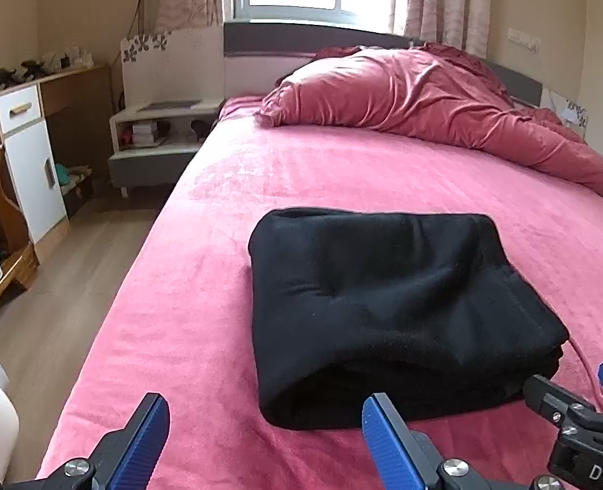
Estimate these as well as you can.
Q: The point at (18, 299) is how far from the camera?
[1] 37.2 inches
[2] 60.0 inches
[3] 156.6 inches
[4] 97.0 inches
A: 1
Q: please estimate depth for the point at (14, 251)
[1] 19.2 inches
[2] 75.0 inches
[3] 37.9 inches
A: 3
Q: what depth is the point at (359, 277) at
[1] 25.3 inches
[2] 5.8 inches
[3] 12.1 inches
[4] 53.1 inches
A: 3
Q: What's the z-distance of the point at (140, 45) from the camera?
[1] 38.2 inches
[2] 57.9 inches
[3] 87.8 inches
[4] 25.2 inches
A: 2
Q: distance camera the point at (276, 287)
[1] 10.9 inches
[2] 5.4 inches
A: 1
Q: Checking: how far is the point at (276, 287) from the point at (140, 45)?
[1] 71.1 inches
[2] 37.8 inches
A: 1
